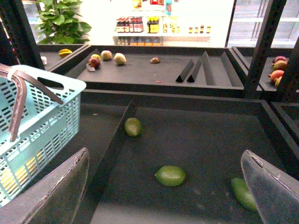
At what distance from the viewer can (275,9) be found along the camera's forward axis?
24.78 inches

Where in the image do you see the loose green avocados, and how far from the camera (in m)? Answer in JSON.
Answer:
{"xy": [170, 175], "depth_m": 0.520}

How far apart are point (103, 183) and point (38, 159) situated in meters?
0.19

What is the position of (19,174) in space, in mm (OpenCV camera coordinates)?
(-292, 137, 414)

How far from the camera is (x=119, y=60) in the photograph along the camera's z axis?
1393 millimetres

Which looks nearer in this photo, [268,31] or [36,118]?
[36,118]

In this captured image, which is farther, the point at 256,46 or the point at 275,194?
the point at 256,46

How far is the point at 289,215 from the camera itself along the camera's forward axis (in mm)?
70

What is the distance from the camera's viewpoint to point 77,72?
4.117 ft

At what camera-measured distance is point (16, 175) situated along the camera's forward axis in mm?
405

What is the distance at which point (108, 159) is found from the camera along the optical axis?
58.1cm

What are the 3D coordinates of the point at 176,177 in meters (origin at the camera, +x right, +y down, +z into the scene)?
(0.073, 0.176, 0.519)

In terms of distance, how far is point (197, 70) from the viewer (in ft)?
4.09

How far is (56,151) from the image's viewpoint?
20.79 inches

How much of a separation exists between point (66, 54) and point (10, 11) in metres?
0.76

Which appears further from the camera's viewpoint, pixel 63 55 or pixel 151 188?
pixel 63 55

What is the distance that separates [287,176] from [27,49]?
3.598 feet

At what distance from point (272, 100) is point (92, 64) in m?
1.12
